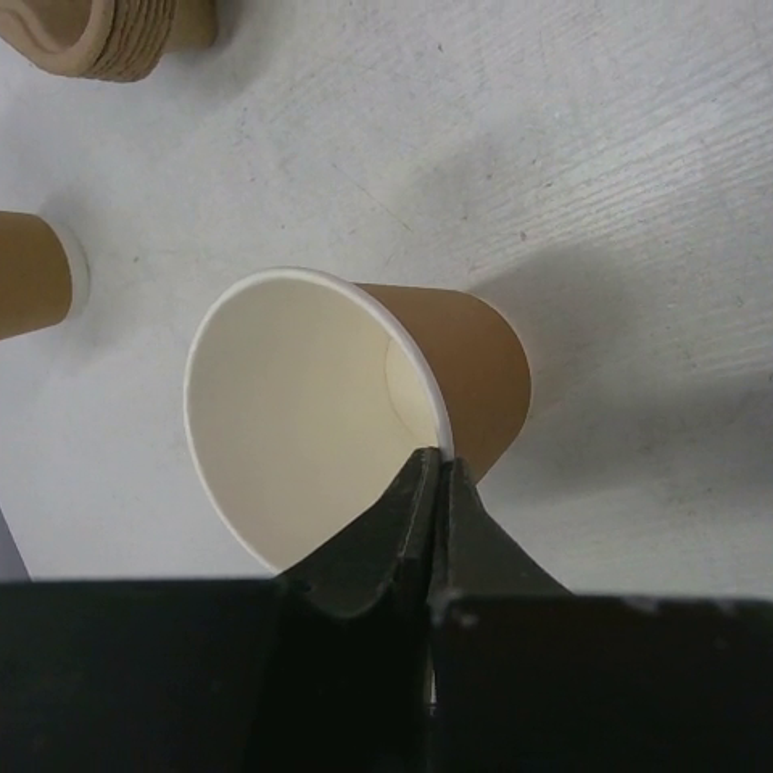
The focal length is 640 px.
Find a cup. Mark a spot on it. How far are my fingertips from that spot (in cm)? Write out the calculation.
Where the fingertips would meet: pixel (440, 466), depth ≈ 14.9 cm
Cup: pixel (324, 377), depth ≈ 21.6 cm
Ahead = object depth - fingertip depth = 21.6 - 14.9 = 6.7 cm
Right of the fingertips ≈ -4.2 cm
Down from the fingertips ≈ -2.3 cm
Total distance = √(ahead² + right² + down²) = √(6.7² + (-4.2)² + (-2.3)²) = 8.2 cm
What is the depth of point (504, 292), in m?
0.240
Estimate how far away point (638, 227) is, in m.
0.209
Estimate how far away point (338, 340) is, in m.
0.213
